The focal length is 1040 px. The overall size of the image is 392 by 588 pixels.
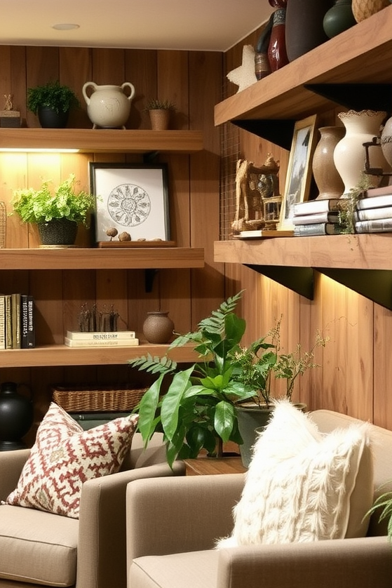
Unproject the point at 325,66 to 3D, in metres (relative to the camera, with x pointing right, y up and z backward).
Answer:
(0.36, 0.63, -2.89)

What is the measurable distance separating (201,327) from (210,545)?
40.2 inches

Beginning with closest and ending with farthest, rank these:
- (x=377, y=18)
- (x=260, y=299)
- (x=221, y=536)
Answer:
(x=377, y=18) < (x=221, y=536) < (x=260, y=299)

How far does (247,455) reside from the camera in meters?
3.44

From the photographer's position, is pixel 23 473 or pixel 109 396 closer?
pixel 23 473

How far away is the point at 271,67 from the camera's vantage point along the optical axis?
3.47m

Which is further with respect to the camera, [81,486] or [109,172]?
[109,172]

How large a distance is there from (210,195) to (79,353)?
1077 millimetres

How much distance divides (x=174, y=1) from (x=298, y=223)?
132 cm

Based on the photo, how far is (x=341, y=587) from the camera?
7.85 ft

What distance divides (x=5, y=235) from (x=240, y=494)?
2166 mm

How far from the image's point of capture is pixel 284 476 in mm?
2609

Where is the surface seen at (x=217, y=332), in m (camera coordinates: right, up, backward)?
(0.08, -0.15, -3.97)

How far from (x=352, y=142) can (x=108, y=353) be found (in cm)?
199

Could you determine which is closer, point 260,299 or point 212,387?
point 212,387

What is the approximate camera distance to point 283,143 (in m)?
3.87

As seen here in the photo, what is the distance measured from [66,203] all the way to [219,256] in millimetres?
967

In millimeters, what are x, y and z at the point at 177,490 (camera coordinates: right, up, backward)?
(-56, -577, -3049)

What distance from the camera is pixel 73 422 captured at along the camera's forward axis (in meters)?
3.83

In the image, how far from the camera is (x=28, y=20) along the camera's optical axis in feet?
14.1

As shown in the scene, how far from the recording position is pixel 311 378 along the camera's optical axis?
12.7 feet

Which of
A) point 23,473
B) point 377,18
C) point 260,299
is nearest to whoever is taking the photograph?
point 377,18

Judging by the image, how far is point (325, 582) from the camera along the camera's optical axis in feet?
7.81
